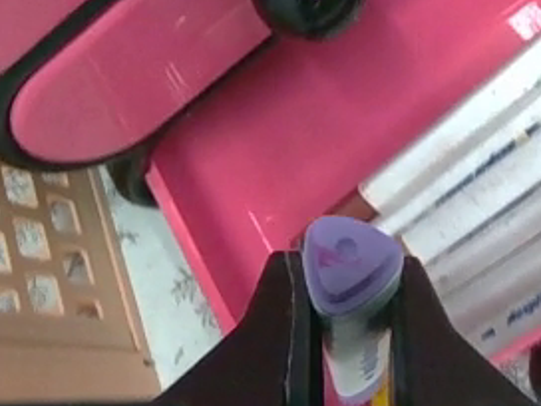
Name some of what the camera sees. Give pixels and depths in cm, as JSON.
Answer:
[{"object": "purple-capped marker", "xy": [353, 267], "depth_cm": 11.9}]

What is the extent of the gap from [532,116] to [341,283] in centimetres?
16.0

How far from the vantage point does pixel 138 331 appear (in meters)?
0.331

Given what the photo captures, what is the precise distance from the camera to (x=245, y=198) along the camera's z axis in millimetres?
306

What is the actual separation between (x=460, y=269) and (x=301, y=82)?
3.55 inches

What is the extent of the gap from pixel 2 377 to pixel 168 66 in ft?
0.337

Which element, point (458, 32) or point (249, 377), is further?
point (458, 32)

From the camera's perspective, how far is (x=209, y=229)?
294mm

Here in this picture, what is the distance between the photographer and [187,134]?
12.14 inches

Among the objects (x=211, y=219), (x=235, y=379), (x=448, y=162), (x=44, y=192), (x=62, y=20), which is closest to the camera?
(x=235, y=379)

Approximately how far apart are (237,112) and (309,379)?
229 mm

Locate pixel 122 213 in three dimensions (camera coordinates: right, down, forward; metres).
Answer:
(-0.057, 0.004, 0.348)

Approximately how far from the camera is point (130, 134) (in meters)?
0.259

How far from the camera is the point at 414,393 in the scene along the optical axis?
0.082 m

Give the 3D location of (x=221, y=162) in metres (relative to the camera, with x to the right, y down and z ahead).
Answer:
(-0.016, -0.015, 0.311)

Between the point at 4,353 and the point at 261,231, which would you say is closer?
the point at 4,353

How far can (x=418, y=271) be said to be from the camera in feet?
0.411

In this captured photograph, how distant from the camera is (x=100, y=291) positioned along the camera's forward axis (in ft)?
1.067
